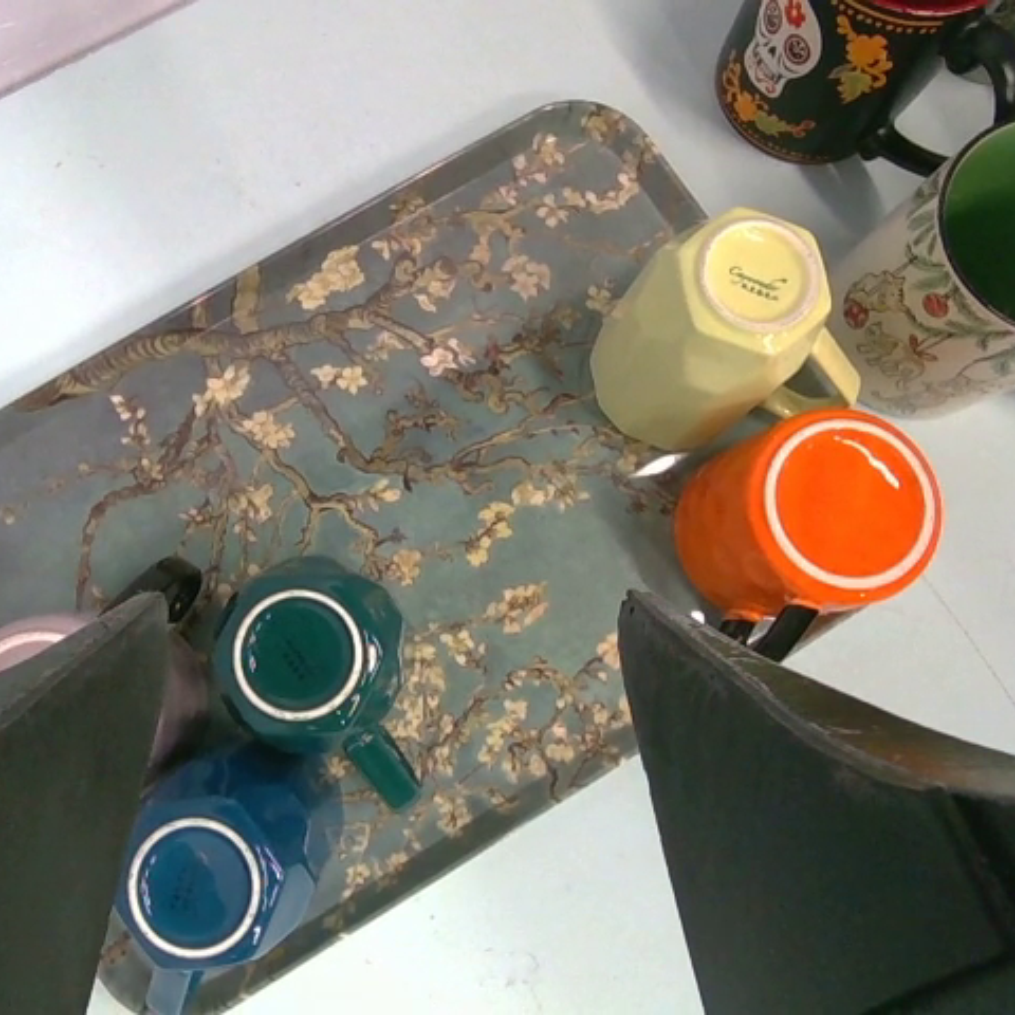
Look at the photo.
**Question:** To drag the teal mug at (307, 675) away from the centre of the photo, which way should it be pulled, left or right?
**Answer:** left

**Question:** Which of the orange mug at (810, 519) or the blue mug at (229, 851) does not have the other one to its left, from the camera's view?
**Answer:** the blue mug

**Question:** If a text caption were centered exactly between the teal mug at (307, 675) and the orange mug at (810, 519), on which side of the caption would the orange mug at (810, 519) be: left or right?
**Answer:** right

